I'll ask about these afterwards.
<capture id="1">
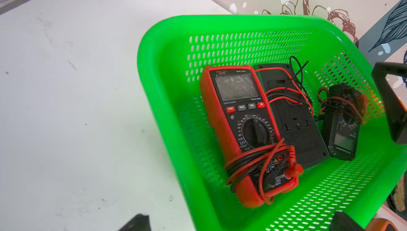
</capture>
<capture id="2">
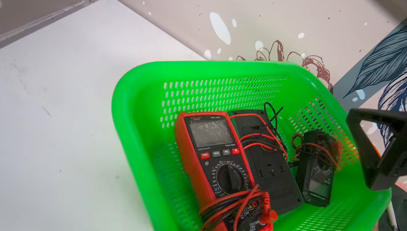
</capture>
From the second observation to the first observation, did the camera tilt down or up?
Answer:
Down
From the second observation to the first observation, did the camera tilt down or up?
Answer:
Down
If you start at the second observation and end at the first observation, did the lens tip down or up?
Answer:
Down
